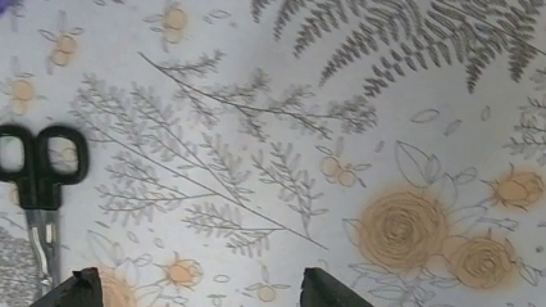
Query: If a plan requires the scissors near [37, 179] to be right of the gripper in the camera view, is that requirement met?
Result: no
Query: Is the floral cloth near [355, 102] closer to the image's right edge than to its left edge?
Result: yes
